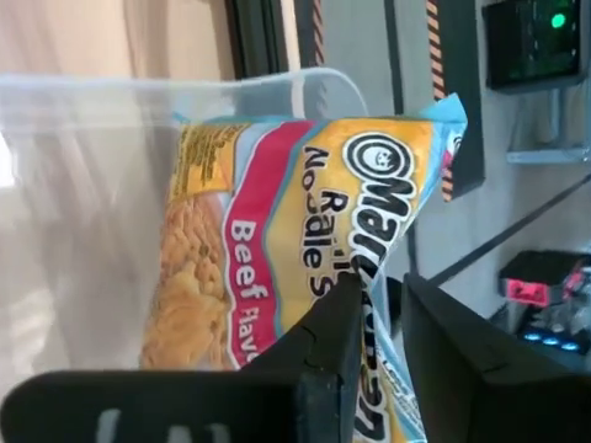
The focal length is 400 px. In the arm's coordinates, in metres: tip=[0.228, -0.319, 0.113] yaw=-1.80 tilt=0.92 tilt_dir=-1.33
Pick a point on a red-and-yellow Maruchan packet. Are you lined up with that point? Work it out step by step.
Red-and-yellow Maruchan packet: at (299, 192)
Spot straight below the gripper: (381, 292)
Gap right in the image ≈ -0.006 m
Gap up in the image ≈ 0.028 m
Image right, in the arm's axes = (cos(yaw), sin(yaw)) = (cos(-1.80), sin(-1.80)) = (-0.227, -0.974)
Image up, in the arm's axes = (-sin(yaw), cos(yaw)) = (0.974, -0.227)
Move = gap right × image right + gap up × image up = -0.006 × (-0.227, -0.974) + 0.028 × (0.974, -0.227) = (0.029, -0.001) m
New position = tip + move = (0.228, -0.319) + (0.029, -0.001) = (0.257, -0.320) m
Length of the move = √(0.029² + (-0.001)²) = 0.029 m
Lined up (within 0.02 m)? 0.029 ≥ 0.02, so no
